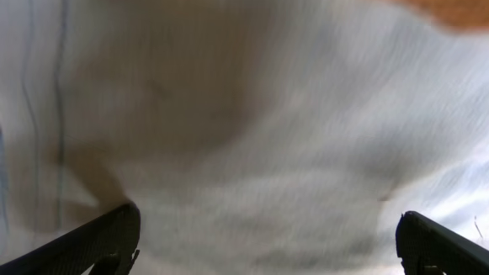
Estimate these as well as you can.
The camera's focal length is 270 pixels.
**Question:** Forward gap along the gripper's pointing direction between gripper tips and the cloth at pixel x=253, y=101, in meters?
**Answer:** 0.012 m

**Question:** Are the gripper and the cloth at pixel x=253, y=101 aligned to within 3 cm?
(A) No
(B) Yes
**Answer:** A

